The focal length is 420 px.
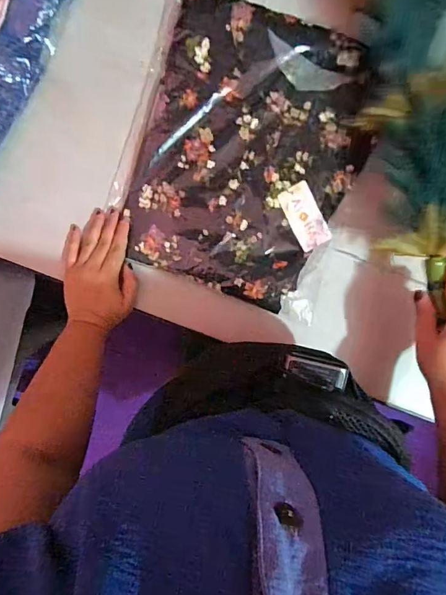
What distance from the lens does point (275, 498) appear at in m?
0.23

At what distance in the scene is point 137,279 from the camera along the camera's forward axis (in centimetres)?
52.5

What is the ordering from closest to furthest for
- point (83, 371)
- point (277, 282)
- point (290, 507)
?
1. point (290, 507)
2. point (83, 371)
3. point (277, 282)

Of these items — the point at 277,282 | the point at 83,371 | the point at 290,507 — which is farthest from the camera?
the point at 277,282

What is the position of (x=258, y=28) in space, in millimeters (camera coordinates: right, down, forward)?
(37, -294, 502)

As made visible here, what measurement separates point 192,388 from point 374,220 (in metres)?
0.32

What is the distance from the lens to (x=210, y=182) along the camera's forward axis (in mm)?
511

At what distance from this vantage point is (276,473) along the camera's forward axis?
25.0cm

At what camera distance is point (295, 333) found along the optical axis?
21.36 inches

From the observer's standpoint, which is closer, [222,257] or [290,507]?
[290,507]

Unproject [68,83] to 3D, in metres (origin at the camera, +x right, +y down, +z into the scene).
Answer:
(-0.190, -0.257, 0.529)

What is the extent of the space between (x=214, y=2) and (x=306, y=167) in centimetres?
20.4

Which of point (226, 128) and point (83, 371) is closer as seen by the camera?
point (83, 371)

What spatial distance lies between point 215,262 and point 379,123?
0.720 ft

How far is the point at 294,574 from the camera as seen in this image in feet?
0.63

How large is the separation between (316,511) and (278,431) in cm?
8.5

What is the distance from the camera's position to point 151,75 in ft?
1.72

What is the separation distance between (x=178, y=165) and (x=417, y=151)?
25.2 centimetres

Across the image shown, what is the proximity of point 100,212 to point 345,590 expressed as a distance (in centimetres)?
46.5

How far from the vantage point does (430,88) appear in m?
0.43

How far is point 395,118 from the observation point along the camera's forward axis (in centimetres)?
45.3

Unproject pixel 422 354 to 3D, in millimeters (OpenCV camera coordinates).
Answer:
(211, 63, 460)

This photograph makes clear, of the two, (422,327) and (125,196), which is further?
(125,196)
